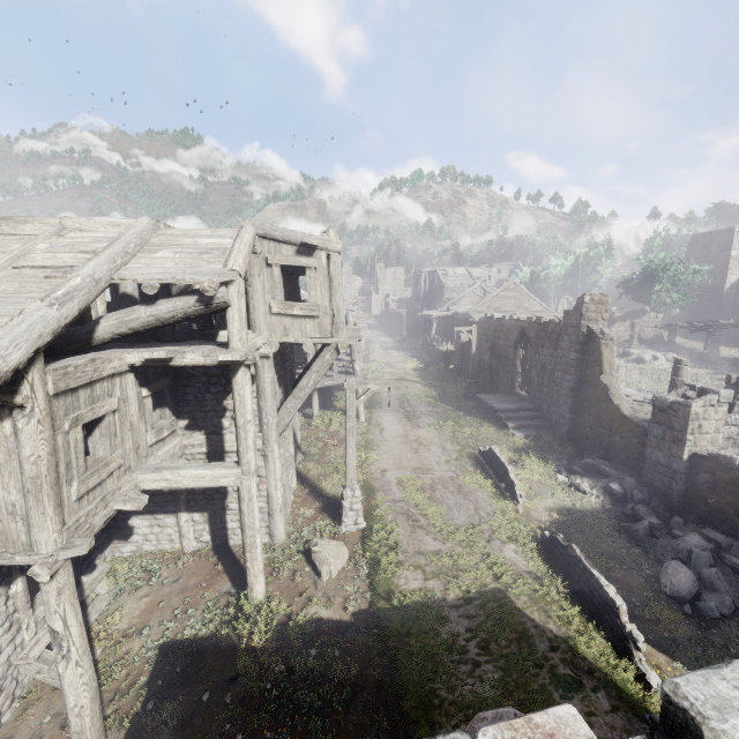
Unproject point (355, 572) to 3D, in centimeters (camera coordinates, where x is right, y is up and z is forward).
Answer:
(-40, -556, 1013)

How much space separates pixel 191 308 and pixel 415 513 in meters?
9.09

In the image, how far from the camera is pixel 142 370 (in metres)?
8.63

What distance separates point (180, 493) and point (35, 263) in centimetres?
666

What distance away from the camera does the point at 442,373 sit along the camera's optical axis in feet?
104

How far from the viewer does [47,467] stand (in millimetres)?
5773

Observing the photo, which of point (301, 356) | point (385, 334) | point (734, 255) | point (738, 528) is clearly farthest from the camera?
point (385, 334)

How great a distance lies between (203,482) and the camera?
27.6 ft

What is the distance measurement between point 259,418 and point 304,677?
606 centimetres

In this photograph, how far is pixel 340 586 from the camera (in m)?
9.73

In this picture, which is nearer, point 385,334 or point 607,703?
point 607,703

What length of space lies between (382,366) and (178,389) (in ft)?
82.8

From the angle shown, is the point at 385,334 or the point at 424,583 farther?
the point at 385,334

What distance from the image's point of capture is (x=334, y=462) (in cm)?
1536

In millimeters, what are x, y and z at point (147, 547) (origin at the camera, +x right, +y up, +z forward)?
(-6556, -5262, 10898)

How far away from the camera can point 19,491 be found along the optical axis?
18.8ft

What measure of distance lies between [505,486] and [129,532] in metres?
12.4

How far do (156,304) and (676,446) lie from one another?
15.4 meters

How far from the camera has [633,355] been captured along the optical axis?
29062mm

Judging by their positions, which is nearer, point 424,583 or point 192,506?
point 424,583

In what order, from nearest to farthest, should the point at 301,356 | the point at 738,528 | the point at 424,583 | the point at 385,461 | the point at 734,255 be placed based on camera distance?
the point at 424,583
the point at 738,528
the point at 385,461
the point at 301,356
the point at 734,255

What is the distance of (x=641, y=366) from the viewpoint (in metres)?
27.9

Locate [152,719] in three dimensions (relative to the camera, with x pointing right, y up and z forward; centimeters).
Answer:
(-416, -673, 710)
